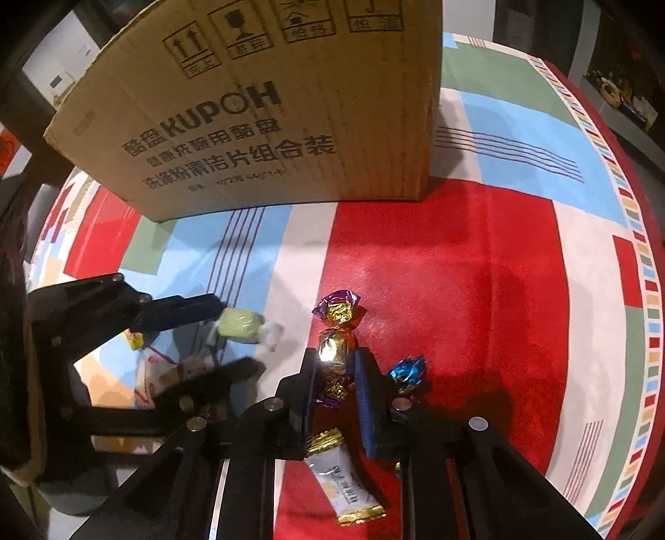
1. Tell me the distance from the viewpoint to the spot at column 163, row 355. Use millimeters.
150 mm
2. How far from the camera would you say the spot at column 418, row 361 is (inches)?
4.4 in
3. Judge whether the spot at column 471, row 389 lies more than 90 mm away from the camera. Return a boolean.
True
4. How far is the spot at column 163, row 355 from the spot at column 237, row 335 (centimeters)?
7.5 cm
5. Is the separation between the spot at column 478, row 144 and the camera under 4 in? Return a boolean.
False
